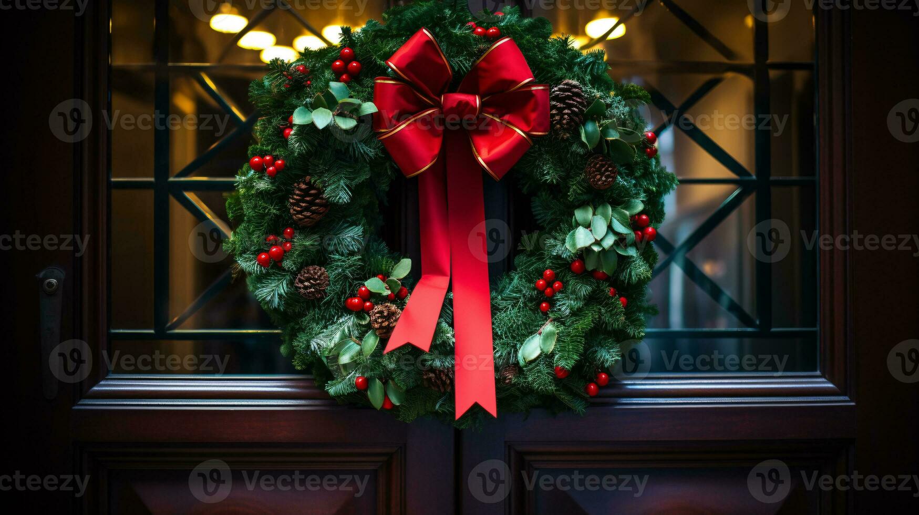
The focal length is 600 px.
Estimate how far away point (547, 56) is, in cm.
81.2
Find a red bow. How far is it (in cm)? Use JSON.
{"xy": [458, 164], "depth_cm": 82.5}
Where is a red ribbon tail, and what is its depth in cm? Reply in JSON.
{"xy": [470, 279], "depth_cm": 80.6}
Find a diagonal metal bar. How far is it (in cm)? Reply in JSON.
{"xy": [708, 285], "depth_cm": 94.8}
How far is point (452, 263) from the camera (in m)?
0.822
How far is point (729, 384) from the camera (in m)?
0.910
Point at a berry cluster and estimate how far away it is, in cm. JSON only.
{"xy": [367, 294], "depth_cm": 78.0}
